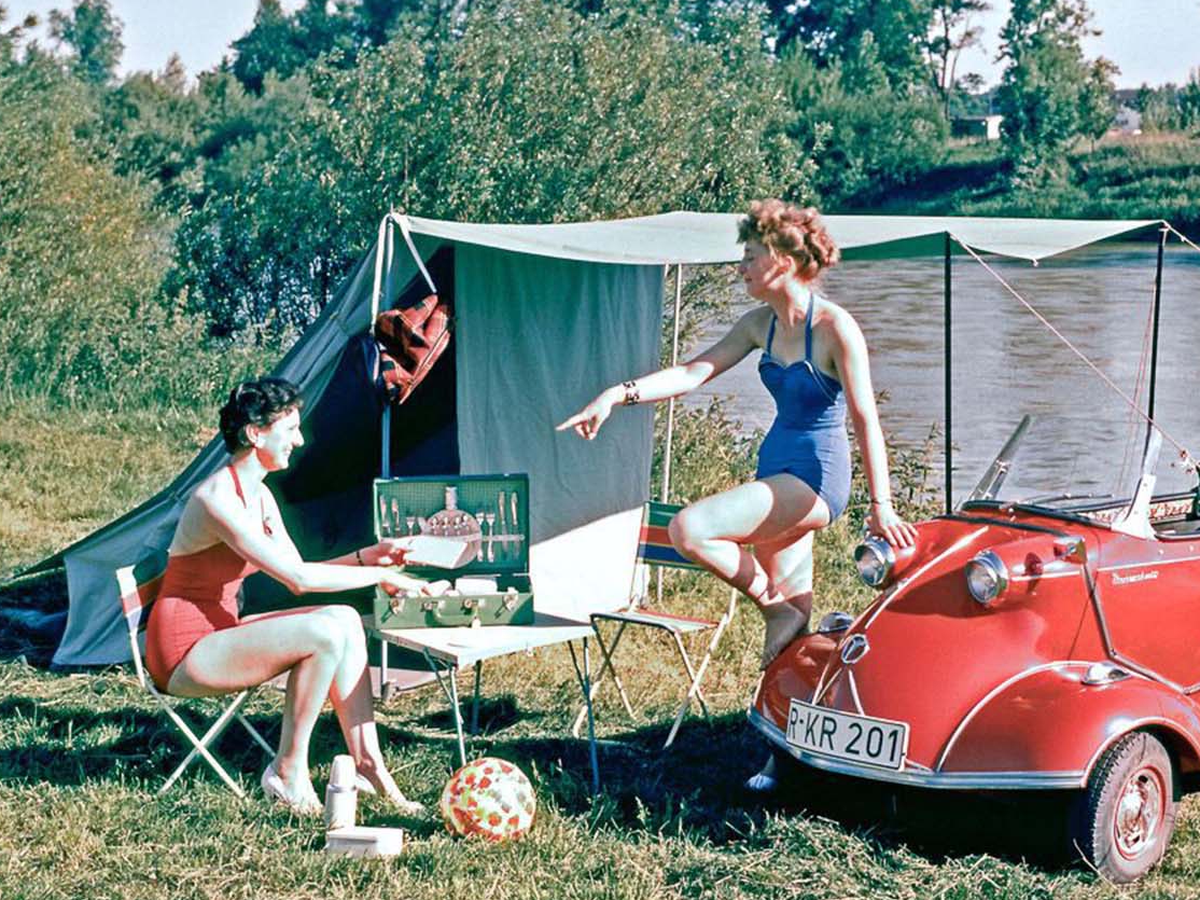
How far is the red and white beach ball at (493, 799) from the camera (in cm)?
464.8
